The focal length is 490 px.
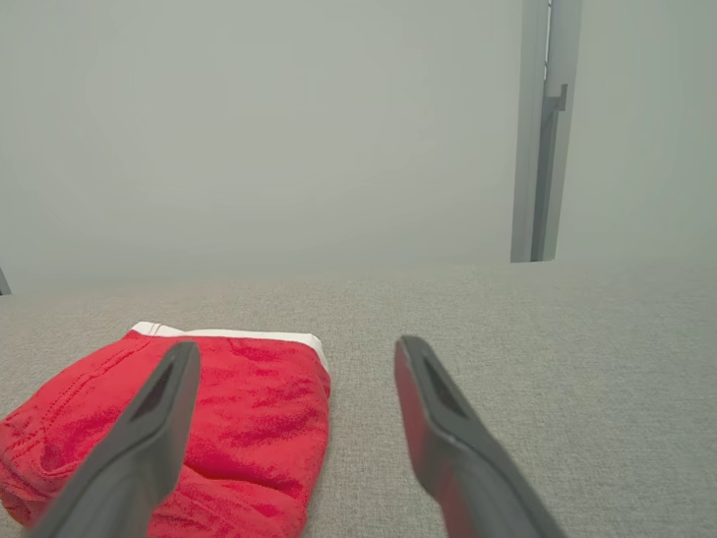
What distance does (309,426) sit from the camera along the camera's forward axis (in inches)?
10.01

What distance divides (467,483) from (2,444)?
0.207m

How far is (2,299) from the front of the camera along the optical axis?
542mm

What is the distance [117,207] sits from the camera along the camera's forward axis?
806 millimetres

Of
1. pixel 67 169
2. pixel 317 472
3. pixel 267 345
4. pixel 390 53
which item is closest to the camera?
pixel 317 472

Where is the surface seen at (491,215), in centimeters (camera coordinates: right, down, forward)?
(19.8, -7.8, 78.4)

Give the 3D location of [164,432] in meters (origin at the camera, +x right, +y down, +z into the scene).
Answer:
(-0.032, 0.027, 0.076)

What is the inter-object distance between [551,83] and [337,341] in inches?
21.03

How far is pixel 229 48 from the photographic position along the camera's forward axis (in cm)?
70.7

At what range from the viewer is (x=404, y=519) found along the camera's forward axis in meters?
0.223

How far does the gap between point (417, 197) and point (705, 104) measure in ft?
1.266

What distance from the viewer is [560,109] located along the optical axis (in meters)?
0.724

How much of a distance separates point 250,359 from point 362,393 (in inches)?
3.06

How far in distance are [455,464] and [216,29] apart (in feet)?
2.477

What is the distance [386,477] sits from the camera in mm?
244

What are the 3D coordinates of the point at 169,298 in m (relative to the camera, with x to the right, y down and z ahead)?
(-0.194, 0.030, 0.479)

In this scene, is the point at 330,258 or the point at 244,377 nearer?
the point at 244,377

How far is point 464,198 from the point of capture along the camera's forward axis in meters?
0.774

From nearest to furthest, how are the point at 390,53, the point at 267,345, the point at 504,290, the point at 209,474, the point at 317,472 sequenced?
the point at 209,474 < the point at 317,472 < the point at 267,345 < the point at 504,290 < the point at 390,53

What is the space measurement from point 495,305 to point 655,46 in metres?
0.491

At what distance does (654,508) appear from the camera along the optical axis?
0.740ft

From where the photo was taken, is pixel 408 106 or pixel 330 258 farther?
pixel 330 258
